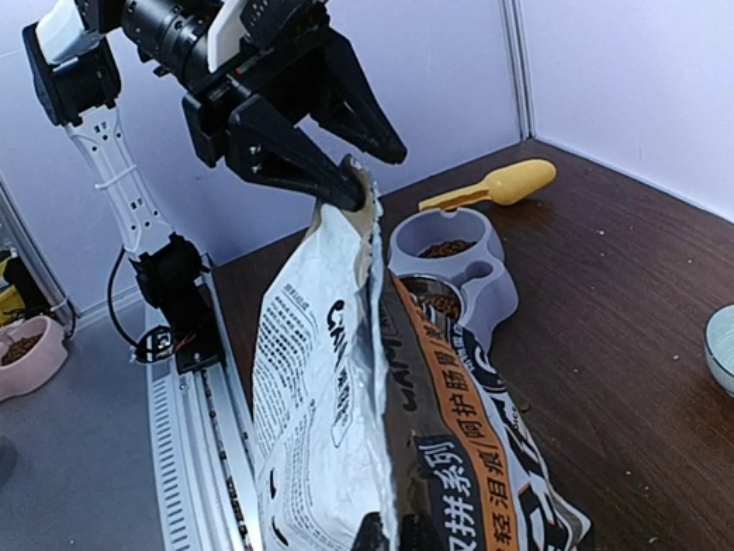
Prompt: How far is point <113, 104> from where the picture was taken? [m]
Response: Estimated at 0.484 meters.

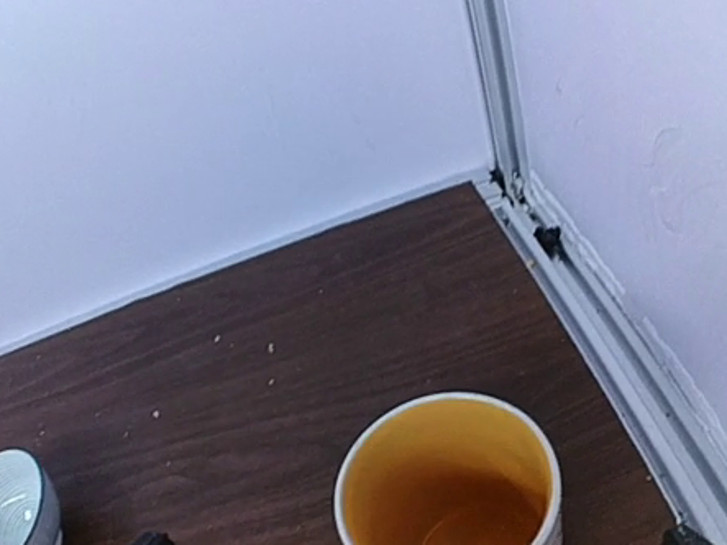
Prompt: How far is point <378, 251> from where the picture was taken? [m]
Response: Estimated at 0.504 meters.

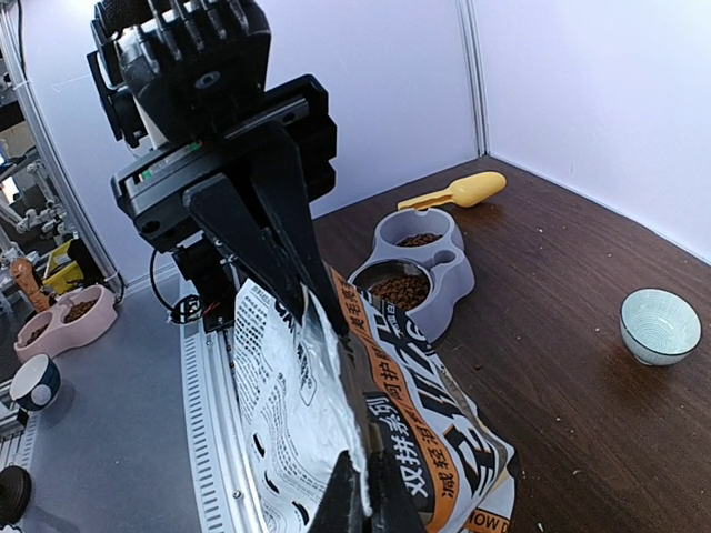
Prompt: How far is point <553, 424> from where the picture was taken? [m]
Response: Estimated at 0.348 meters.

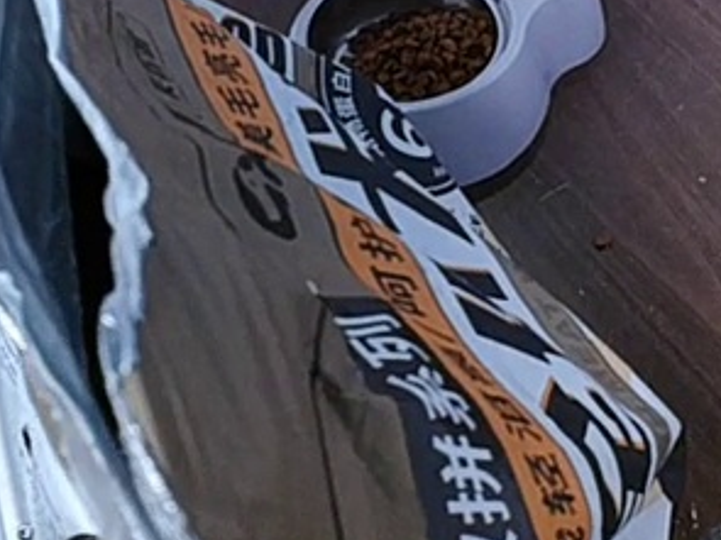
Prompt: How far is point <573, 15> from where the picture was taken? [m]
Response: Estimated at 0.468 meters.

